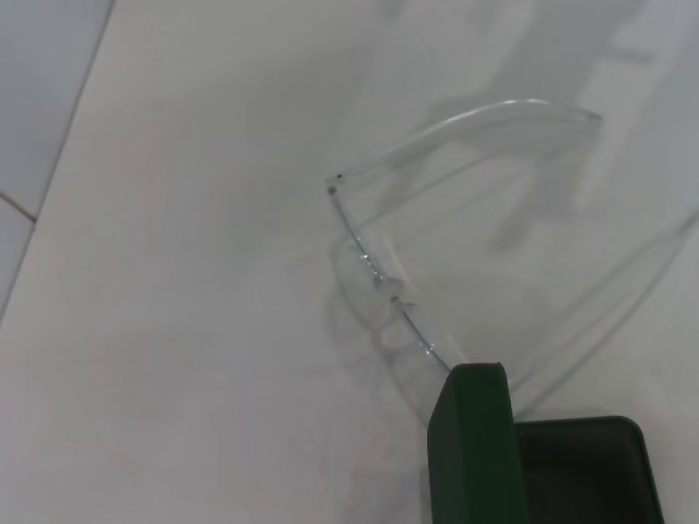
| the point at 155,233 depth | 43.0 centimeters |
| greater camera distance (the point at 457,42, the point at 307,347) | the point at 457,42 |
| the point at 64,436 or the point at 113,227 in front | the point at 64,436 |
